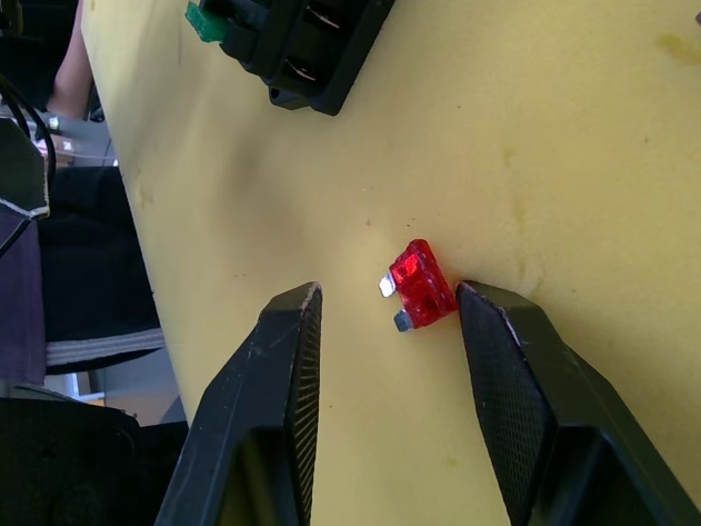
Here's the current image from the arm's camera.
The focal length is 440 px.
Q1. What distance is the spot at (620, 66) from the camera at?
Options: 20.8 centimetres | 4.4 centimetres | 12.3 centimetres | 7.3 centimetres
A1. 7.3 centimetres

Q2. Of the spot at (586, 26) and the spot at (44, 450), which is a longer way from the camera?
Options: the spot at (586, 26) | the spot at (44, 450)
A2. the spot at (44, 450)

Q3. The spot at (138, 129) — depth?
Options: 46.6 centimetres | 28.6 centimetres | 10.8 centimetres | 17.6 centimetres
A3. 28.6 centimetres

